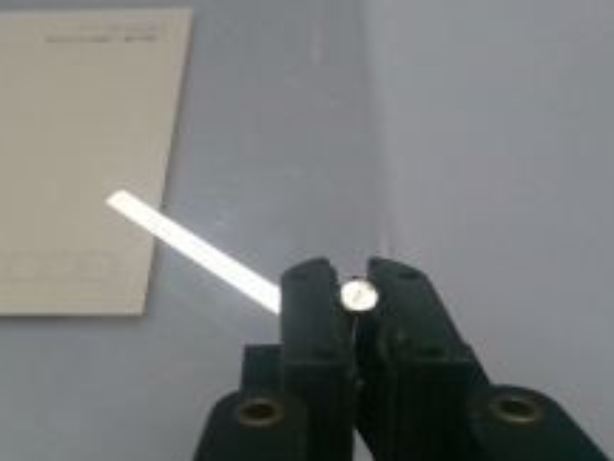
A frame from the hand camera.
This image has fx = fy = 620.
At which pixel can you see a small silver stud, and how far away, in cm? Don't guess: give 'None' if it isn't shown.
Answer:
column 356, row 297, 9.8 centimetres
